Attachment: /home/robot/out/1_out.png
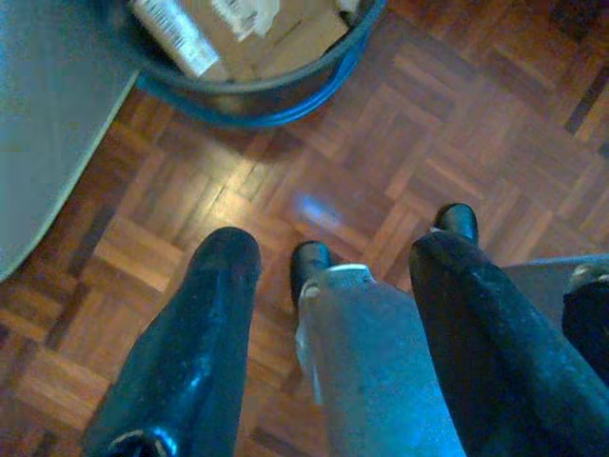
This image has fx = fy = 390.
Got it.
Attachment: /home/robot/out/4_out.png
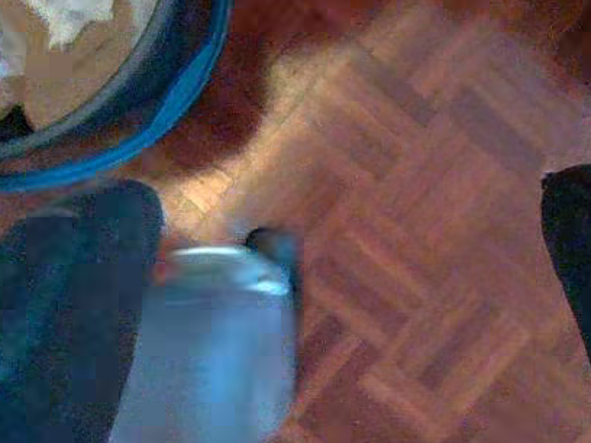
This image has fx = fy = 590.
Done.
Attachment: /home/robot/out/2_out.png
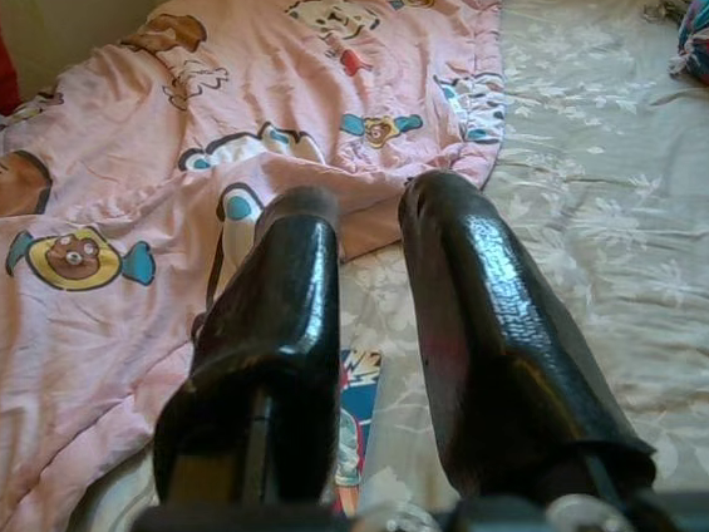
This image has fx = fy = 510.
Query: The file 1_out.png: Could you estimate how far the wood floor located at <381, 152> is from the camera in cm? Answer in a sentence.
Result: That's 64.2 centimetres.
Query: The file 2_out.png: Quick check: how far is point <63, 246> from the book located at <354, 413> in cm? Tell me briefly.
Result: About 31.0 centimetres apart.
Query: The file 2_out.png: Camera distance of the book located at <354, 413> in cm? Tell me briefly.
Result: Estimated at 41.2 centimetres.
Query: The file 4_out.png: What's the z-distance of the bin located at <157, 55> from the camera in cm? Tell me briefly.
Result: Somewhere near 39.5 centimetres.
